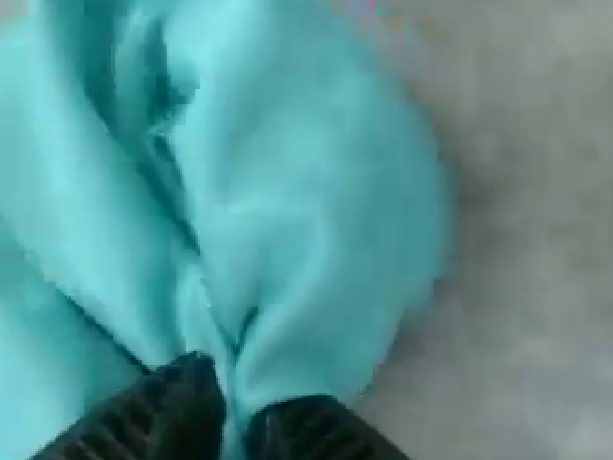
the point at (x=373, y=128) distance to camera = 14 cm.
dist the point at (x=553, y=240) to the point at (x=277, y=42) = 7 cm.
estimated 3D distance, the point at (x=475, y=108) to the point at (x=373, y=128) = 3 cm.
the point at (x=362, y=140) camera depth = 14 cm.
